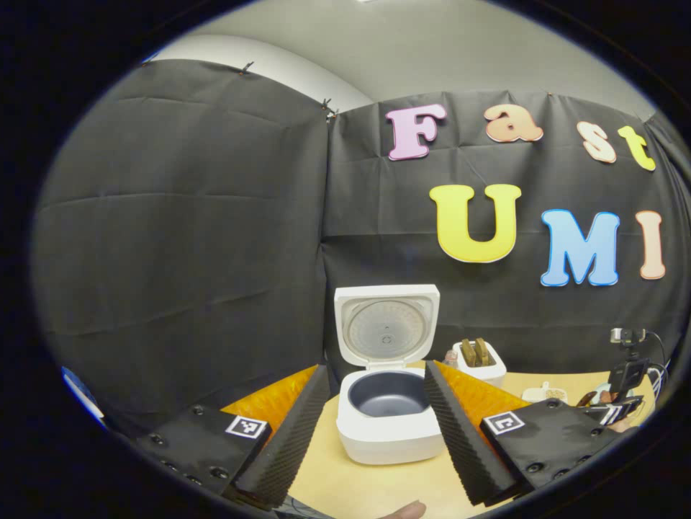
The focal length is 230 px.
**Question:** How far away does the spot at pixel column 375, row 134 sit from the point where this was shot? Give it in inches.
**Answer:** about 41.1 inches

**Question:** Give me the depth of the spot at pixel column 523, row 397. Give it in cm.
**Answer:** about 42.7 centimeters

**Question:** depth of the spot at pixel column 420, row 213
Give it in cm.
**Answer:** about 89.9 centimeters

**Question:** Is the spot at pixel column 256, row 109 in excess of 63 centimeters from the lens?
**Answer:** yes

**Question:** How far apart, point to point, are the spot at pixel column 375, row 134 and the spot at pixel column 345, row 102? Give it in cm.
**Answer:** about 182.4 centimeters

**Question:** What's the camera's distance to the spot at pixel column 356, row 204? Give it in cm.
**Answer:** about 107.4 centimeters

